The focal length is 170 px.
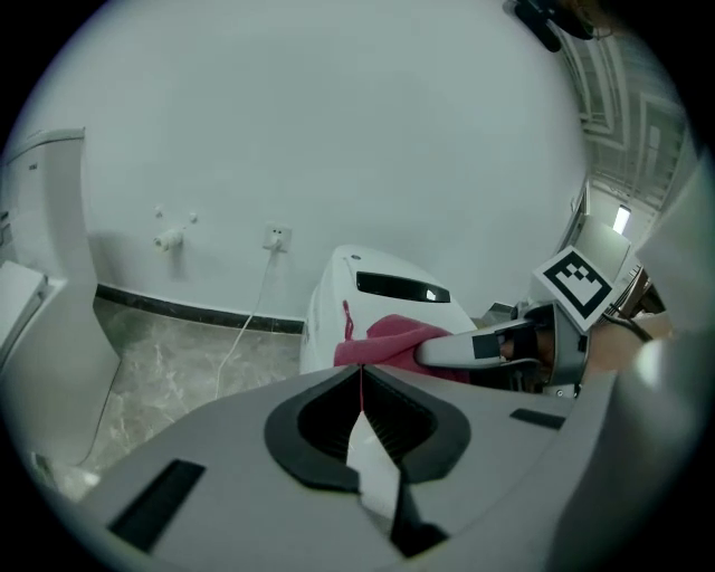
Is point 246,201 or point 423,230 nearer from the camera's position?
point 246,201

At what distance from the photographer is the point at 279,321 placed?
67.2 centimetres

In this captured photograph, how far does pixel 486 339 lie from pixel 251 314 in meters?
0.738

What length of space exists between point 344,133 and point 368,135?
0.070m

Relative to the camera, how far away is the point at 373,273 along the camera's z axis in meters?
0.322

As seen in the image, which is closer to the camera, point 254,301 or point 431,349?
point 431,349

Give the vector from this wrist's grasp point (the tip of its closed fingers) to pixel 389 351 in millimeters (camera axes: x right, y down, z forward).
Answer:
(19, 4, 29)

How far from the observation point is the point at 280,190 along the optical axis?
1.400ft

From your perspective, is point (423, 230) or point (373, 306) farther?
point (423, 230)

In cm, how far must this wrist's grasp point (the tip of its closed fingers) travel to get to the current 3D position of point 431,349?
6.9

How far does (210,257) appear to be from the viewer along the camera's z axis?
456 millimetres

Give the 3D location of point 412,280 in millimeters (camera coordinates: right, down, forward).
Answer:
(121, -8, 363)

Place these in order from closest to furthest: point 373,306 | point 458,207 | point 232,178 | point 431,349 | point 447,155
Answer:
point 431,349 < point 373,306 < point 232,178 < point 447,155 < point 458,207

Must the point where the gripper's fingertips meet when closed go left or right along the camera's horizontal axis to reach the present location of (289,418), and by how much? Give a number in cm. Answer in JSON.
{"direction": "left", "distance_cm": 3.2}

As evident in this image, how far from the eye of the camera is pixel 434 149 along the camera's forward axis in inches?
18.06

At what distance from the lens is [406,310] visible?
307mm

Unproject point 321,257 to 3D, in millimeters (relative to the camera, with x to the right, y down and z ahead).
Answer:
(-129, -95, 577)

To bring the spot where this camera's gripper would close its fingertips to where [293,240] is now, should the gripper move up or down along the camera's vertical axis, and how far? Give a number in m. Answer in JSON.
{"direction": "up", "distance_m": 0.196}

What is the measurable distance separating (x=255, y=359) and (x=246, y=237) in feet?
1.489

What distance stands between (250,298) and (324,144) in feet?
1.914

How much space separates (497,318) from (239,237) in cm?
182.9

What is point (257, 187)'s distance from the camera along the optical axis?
0.400 metres

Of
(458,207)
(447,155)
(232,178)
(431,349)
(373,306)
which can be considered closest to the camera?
(431,349)

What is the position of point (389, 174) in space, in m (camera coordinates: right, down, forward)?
(0.101, -0.354, 0.482)

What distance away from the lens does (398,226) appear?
0.593 meters

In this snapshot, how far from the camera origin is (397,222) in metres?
0.585

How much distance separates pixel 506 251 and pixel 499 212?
349 mm
